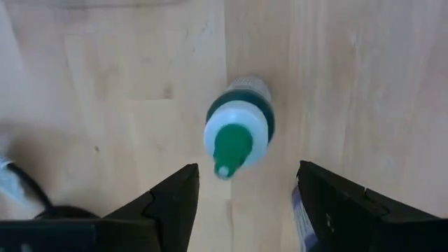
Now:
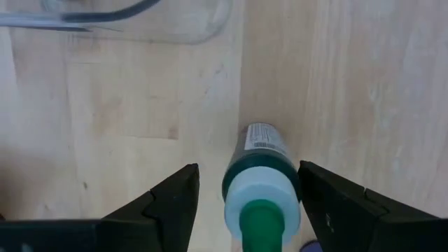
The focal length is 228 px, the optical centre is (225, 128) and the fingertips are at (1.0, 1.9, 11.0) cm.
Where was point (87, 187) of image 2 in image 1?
[98, 151]
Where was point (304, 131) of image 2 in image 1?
[289, 81]
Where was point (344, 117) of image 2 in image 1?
[326, 65]
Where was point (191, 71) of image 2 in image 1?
[177, 31]
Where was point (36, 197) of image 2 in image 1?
[57, 165]
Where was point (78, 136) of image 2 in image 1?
[84, 104]
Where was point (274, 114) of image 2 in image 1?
[260, 66]
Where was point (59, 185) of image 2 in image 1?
[74, 152]
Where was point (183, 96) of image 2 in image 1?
[173, 57]
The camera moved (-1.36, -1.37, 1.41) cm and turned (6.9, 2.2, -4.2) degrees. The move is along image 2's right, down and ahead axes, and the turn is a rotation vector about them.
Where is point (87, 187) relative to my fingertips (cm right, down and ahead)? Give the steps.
Same point in image 1: (98, 151)
Lens distortion: small, but the point shifts too little to triangulate reliably
Estimated depth ≈ 20.0 cm
Right of the camera ≈ -12.4 cm
Down from the camera ≈ 5.3 cm
Offset = (right, down, depth) − fingertips = (-12.4, 5.3, 20.0) − (1.0, 1.9, 11.0) = (-13.4, 3.4, 9.0) cm
Would closing now pinch that exact spot? no
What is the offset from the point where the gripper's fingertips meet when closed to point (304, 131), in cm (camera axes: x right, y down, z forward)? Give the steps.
Same point in image 1: (289, 81)
Lens distortion: small
Corrected for the turn = (289, 81) rotated by (-6.9, -2.2, 4.2) degrees = (281, 114)
Shift in x = 281 − 304 = -23 px
Pixels from centre = 281 − 225 = 56 px
Depth = (focal length × move right − pixels from centre × move ahead) / shift = (228 × (-1.36) − 56 × 1.41) / (-23) = (-310.08 − 78.96) / (-23) = -389.04 / (-23) = 16.9 cm
Right of the camera = (x − centre x) × depth / focal length = (304 − 225) × 16.9 / 228 = 5.9 cm
Down from the camera = (y − centre y) × depth / focal length = (131 − 128) × 16.9 / 228 = 0.2 cm
Offset = (right, down, depth) − fingertips = (5.9, 0.2, 16.9) − (1.0, 1.9, 11.0) = (4.9, -1.7, 5.9) cm
Would closing now pinch that exact spot? no
